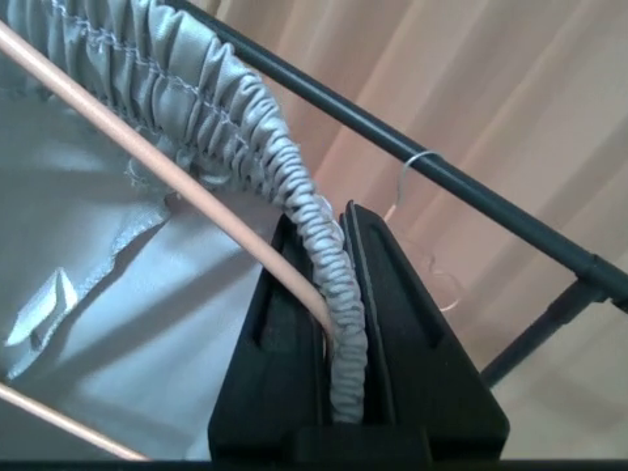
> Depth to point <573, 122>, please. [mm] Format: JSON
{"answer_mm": 570}
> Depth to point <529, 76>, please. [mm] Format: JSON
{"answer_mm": 567}
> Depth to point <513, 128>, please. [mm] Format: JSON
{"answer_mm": 602}
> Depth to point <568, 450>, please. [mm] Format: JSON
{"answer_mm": 804}
